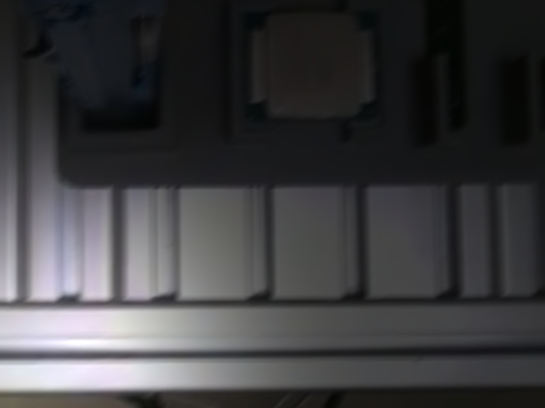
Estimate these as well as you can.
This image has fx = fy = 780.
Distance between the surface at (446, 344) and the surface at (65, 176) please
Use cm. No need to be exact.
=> Roughly 17 cm.
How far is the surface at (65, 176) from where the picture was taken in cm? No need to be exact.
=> Roughly 31 cm.
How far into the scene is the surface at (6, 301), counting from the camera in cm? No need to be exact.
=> Roughly 31 cm.
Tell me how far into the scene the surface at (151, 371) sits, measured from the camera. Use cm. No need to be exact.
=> Roughly 32 cm.
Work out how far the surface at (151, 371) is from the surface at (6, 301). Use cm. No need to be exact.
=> Roughly 7 cm.
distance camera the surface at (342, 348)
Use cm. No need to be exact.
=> Roughly 33 cm.
